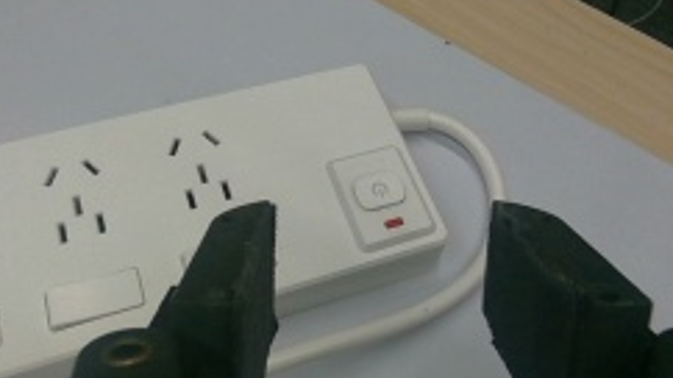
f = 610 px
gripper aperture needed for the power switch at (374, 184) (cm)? 2.8
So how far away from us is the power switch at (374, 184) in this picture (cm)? 22.0
